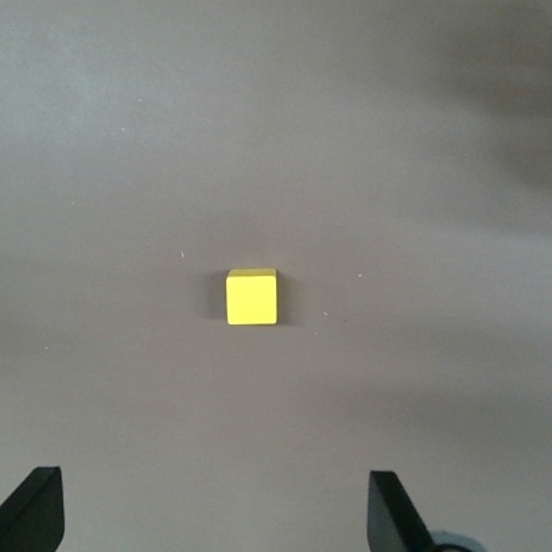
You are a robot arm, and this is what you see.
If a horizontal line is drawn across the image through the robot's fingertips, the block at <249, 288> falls above it.
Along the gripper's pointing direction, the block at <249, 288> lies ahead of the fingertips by 0.366 metres.
